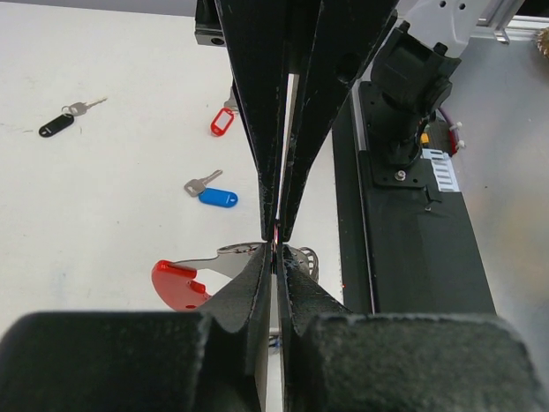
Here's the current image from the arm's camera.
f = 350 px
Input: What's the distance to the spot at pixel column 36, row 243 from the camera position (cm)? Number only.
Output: 38.3
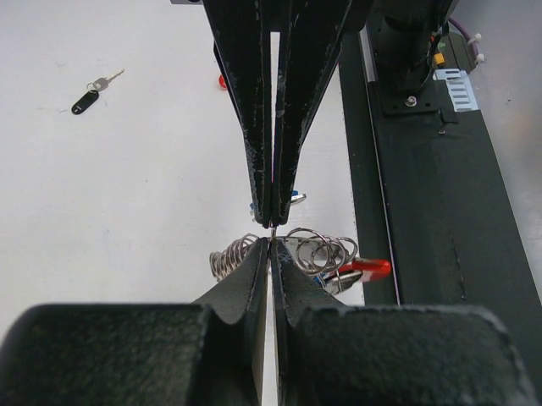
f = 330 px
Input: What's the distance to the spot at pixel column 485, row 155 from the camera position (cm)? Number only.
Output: 38.2
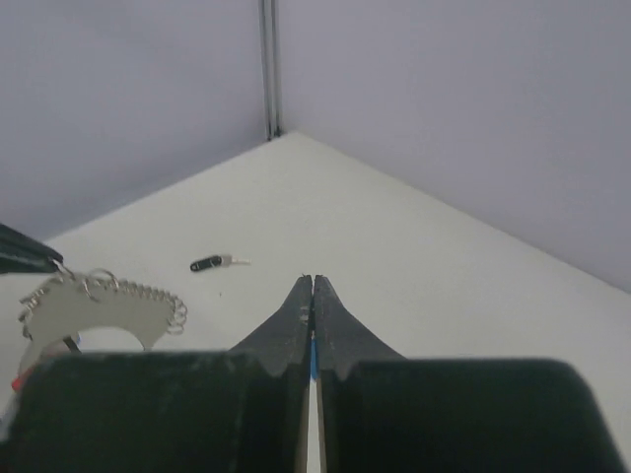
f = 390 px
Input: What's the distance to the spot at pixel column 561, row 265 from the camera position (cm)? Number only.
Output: 60.8
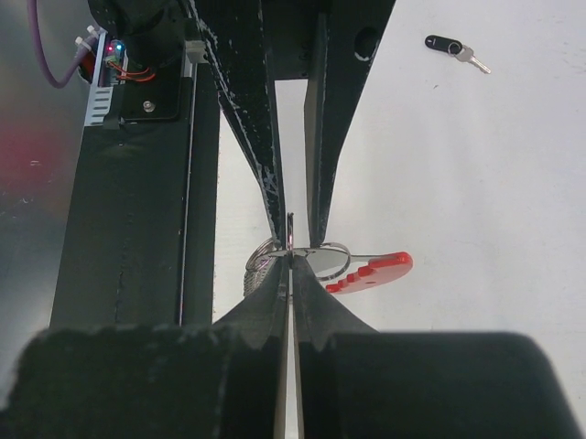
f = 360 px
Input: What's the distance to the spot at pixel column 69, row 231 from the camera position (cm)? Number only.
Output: 38.8
